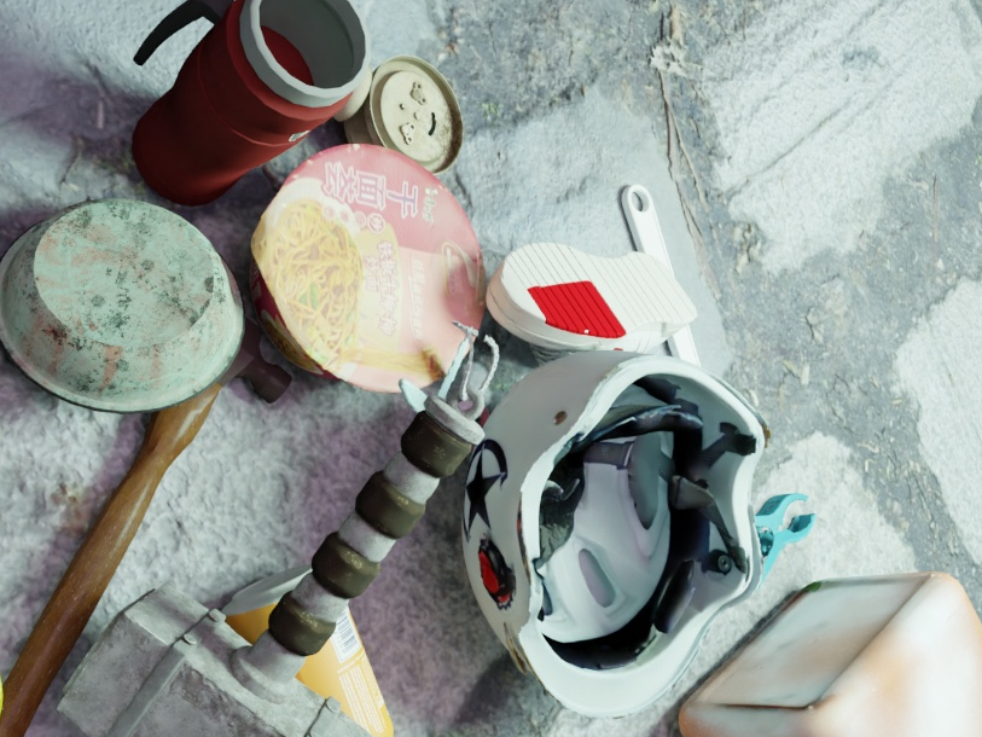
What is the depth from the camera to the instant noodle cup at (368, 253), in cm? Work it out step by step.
Edge pixels: (368, 143), (368, 390)
True size across the view ≈ 17.9 cm
Apparent size = 390 - 143 = 247 px
Focal length ≈ 1110 px
Distance from the camera = focal length * true size / apparent size = 1110 * 17.9 / 247 = 80.4 cm
